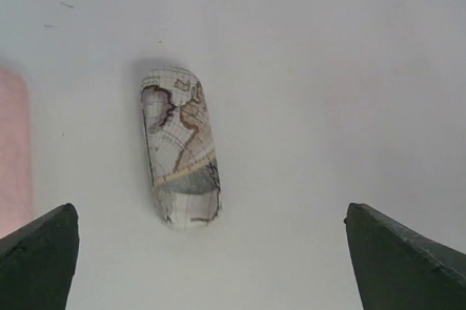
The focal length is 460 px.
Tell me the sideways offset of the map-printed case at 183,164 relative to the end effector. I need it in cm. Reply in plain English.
The sideways correction needed to align the end effector with the map-printed case at 183,164 is 2.9 centimeters to the left.

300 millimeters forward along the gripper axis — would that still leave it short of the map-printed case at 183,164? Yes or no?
no

